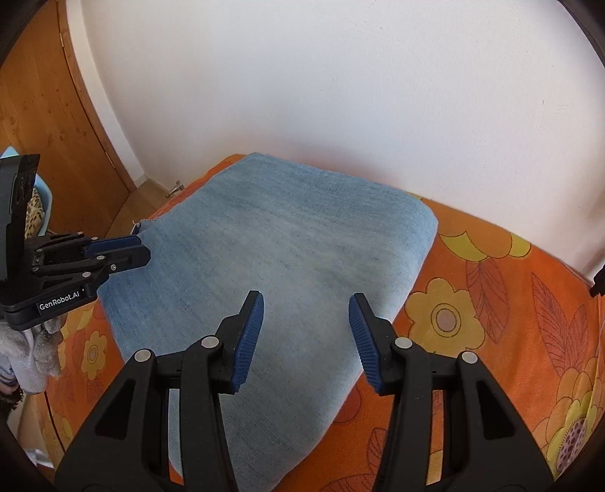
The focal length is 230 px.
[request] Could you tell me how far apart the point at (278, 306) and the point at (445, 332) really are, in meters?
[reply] The distance is about 0.112 meters.
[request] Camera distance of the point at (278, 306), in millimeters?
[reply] The point at (278, 306) sits about 131 millimeters away.
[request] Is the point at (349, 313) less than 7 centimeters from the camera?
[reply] No.
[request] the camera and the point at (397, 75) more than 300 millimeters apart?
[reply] No.
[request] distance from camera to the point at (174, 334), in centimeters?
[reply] That's 13.0 centimeters.
